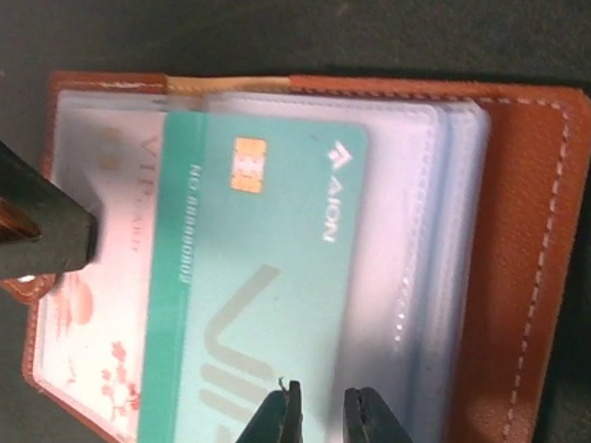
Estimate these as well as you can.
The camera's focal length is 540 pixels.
The actual distance between point (502, 126) and point (106, 192) is close to 106 millimeters.
The actual distance between point (155, 364) and point (372, 251) is close to 67 millimeters.
The actual distance between point (464, 322) and point (115, 440) is close to 111 millimeters.
The distance between the lens and point (464, 322) is 94 millimeters.
Seen from the camera, point (106, 192) lies at a depth of 150 millimeters.
The estimated depth of point (154, 347) from the camera is 133 millimeters.
Point (502, 126) appears at a camera distance of 90 millimeters.
Of point (115, 440) and point (372, 251), the one in front from the camera's view is point (372, 251).
